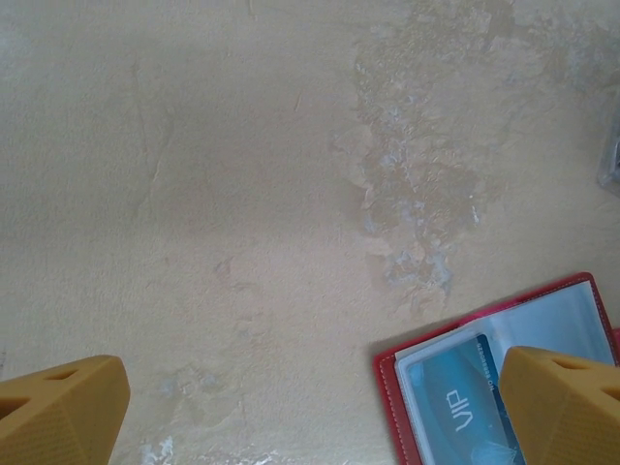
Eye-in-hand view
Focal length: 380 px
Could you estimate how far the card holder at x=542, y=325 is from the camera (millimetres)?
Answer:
Roughly 227 mm
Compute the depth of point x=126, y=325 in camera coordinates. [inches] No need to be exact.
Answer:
Roughly 7 in
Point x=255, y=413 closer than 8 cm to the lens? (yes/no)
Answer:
No
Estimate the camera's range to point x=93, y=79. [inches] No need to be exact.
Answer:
Roughly 8 in
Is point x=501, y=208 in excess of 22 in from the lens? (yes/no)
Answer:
No
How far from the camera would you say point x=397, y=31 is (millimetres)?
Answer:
Roughly 234 mm
